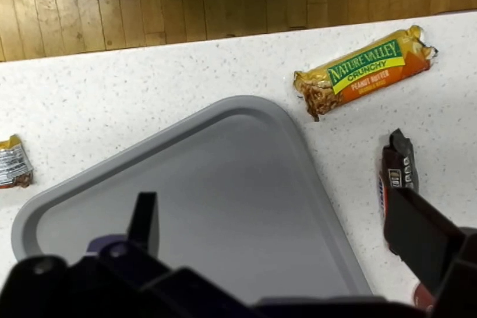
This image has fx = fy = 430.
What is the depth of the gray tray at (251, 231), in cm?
42.0
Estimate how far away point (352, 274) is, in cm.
44.7
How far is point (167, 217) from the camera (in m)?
0.44
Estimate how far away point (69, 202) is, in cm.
42.8
